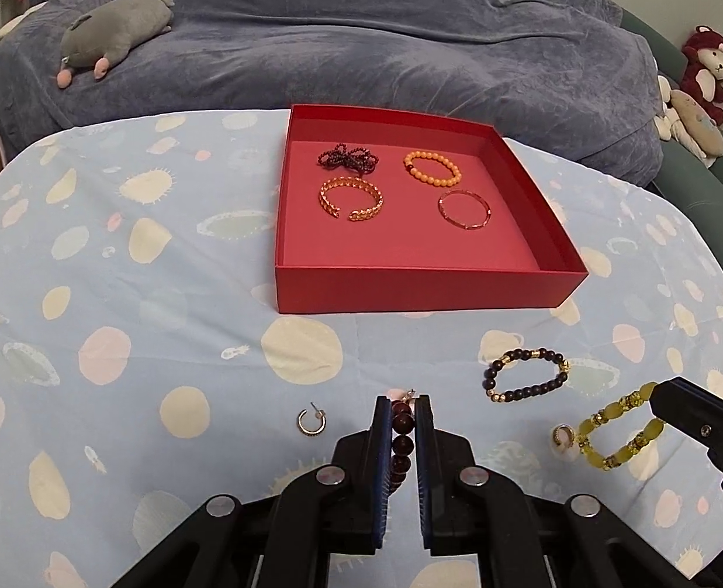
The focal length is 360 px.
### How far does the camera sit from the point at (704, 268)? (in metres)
About 0.401 m.

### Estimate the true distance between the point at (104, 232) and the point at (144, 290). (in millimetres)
About 96 mm.

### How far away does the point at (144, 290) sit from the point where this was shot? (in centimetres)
About 24.1 cm.

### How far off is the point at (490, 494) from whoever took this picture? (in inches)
About 2.5 in.

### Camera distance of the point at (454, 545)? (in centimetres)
About 6.0 cm.

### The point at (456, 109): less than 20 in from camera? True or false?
False.

